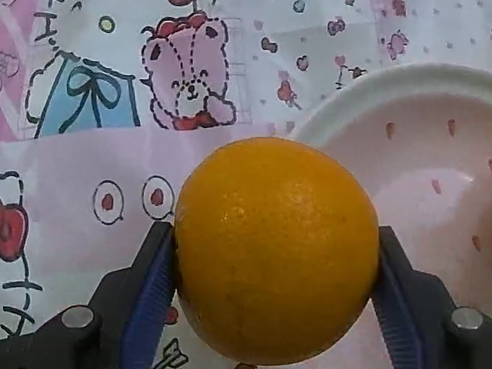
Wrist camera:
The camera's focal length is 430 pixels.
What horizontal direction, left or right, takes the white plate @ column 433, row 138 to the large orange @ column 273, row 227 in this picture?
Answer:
Left
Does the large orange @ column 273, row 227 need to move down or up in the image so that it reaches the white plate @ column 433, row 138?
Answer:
Up
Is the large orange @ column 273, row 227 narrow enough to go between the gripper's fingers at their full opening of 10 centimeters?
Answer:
Yes
